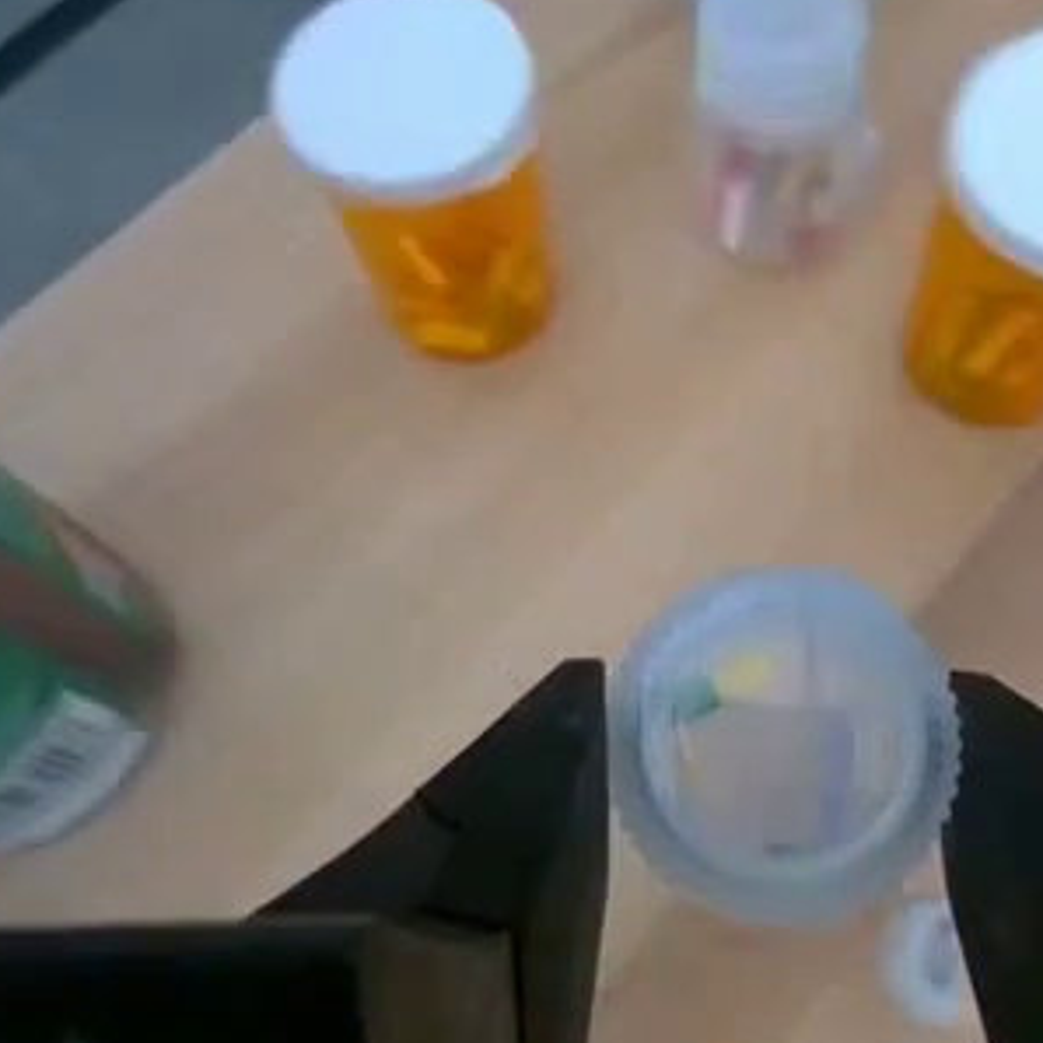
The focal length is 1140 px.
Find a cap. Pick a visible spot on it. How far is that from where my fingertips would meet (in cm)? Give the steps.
Where the fingertips would meet: pixel (792, 731), depth ≈ 11.0 cm
Cap: pixel (404, 68), depth ≈ 19.5 cm
Ahead = object depth − fingertip depth = 19.5 − 11.0 = 8.5 cm
Right of the fingertips ≈ -5.9 cm
Down from the fingertips ≈ -10.0 cm
Straight-line distance = √(ahead² + right² + down²) = √(8.5² + (-5.9)² + (-10.0)²) = 14.4 cm
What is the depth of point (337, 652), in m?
0.231
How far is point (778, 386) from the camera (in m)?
0.250
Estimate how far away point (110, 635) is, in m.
0.209
